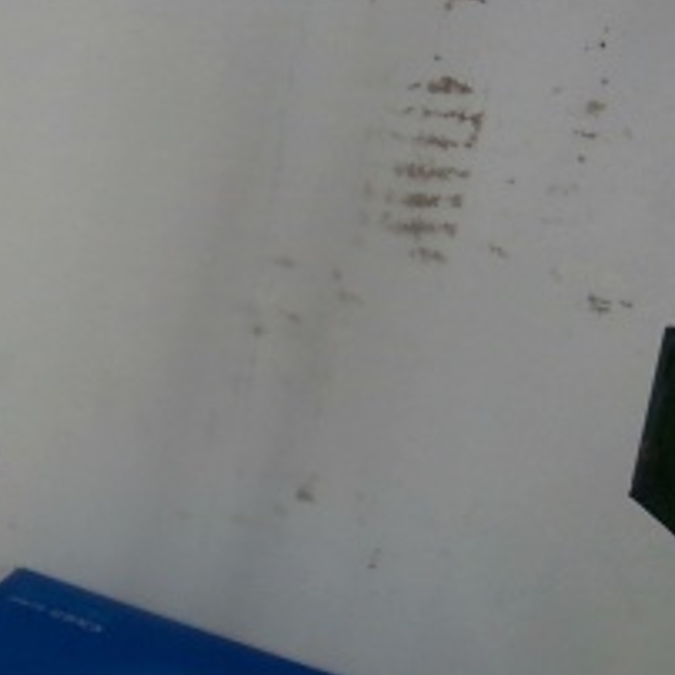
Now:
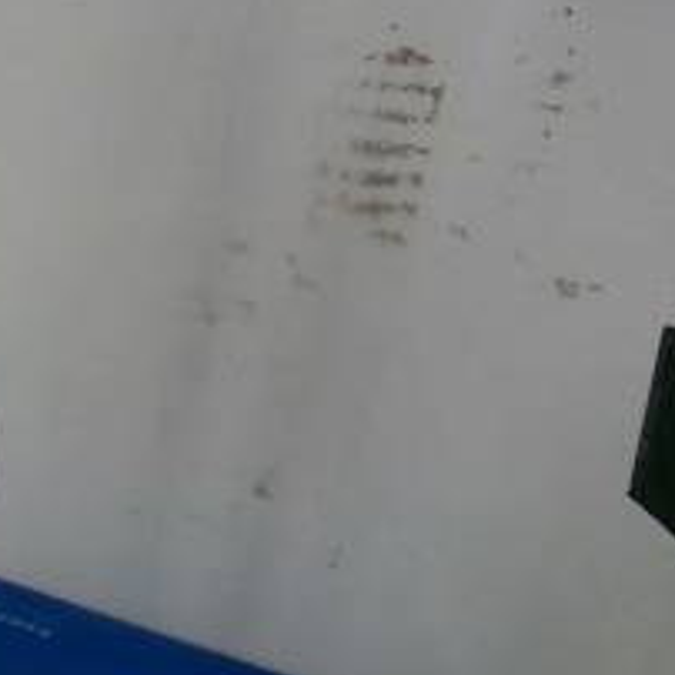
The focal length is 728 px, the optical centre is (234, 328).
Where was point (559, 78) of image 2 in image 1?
[593, 107]
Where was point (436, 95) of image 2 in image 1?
[475, 121]
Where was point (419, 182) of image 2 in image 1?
[458, 203]
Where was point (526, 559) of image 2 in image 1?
[558, 562]
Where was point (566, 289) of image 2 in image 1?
[598, 305]
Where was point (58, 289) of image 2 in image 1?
[111, 301]
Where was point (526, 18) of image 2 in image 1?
[562, 50]
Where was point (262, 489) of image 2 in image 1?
[305, 493]
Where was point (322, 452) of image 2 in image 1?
[363, 458]
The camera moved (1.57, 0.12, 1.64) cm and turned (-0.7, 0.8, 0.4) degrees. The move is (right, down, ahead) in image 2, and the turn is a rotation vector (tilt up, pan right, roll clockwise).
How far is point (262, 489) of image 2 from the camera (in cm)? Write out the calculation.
Match in image 1: (305, 493)
Lens distortion: small
Without the rotation = (305, 493) rotated by (0.7, -0.8, -0.4) degrees = (296, 483)
Disparity in x = 296 - 262 = 34 px
Pixels from centre = 296 - 234 = 62 px
Depth = (focal length · move right - pixels from centre · move ahead) / disparity = (728 · 1.57 - 62 · 1.64) / 34 = (1142.96 - 101.68) / 34 = 1041.28 / 34 = 30.6 cm
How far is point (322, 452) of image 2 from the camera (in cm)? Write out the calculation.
Match in image 1: (363, 458)
Lens distortion: small
Without the rotation = (363, 458) rotated by (0.7, -0.8, -0.4) degrees = (353, 448)
Disparity in x = 353 - 322 = 31 px
Pixels from centre = 353 - 234 = 119 px
Depth = (focal length · move right - pixels from centre · move ahead) / disparity = (728 · 1.57 - 119 · 1.64) / 31 = (1142.96 - 195.16) / 31 = 947.8 / 31 = 30.6 cm
